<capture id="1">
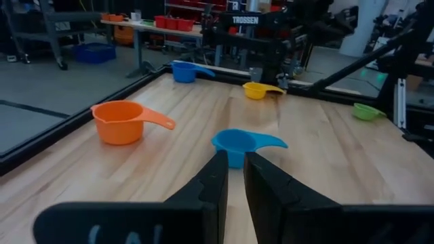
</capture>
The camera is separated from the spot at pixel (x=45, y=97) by 7.6 ft.
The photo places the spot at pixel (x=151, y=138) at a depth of 1.4 ft.
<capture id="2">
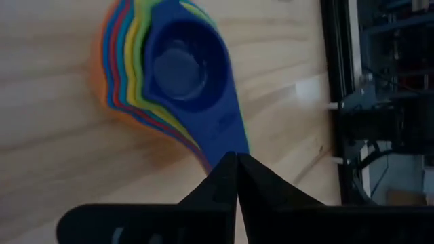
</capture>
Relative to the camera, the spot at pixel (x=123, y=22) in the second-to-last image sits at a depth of 9.8 ft.
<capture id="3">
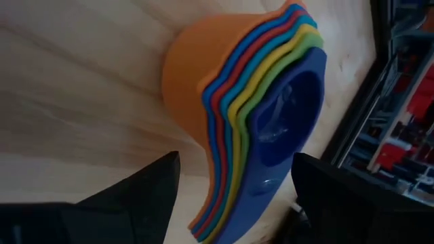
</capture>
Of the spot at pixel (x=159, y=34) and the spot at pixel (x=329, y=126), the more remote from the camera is the spot at pixel (x=329, y=126).
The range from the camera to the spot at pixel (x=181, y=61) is 0.4 ft.
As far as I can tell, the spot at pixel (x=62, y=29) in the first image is 11.1 ft from the camera.
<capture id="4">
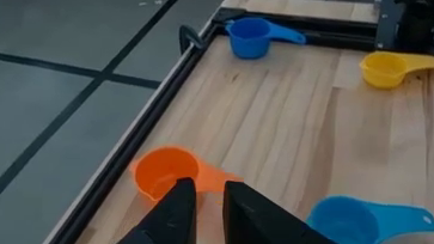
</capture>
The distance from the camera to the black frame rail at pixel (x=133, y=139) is 1.9 ft.
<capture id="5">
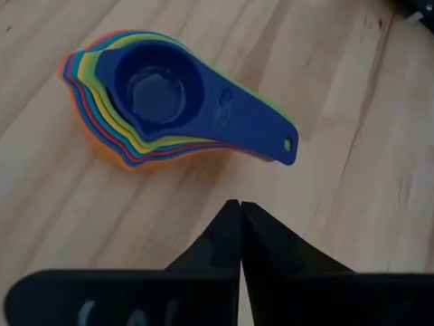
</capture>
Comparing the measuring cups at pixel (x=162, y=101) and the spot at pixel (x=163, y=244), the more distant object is the spot at pixel (x=163, y=244).
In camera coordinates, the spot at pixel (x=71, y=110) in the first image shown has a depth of 7.0 ft.
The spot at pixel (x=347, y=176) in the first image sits 1.3 ft from the camera.
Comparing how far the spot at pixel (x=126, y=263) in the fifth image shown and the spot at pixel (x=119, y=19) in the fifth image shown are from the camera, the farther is the spot at pixel (x=119, y=19) in the fifth image shown.
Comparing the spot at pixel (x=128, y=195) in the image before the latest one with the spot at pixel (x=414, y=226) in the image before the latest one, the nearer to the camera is the spot at pixel (x=414, y=226) in the image before the latest one.
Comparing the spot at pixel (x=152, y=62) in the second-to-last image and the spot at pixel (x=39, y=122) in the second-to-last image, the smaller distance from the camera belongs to the spot at pixel (x=39, y=122) in the second-to-last image.
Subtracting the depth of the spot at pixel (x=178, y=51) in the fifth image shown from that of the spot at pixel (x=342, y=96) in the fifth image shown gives 0.5 ft.
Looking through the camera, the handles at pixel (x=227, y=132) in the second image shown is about 0.4 ft away.
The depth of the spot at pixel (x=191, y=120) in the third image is 0.4 ft.
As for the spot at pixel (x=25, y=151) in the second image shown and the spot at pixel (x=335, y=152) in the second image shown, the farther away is the spot at pixel (x=335, y=152) in the second image shown.
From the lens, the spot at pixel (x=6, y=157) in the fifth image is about 0.6 ft away.
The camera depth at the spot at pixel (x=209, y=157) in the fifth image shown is 0.8 ft.
